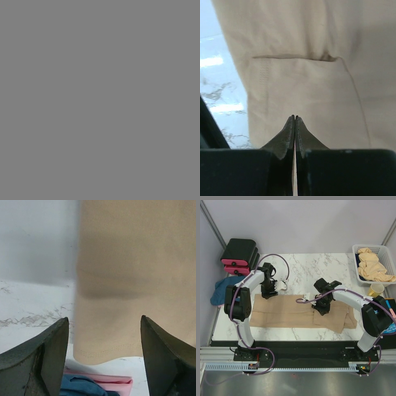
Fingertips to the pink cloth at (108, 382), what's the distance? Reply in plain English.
Measured from the fingertips, the pink cloth at (108, 382) is 6.3 in away.
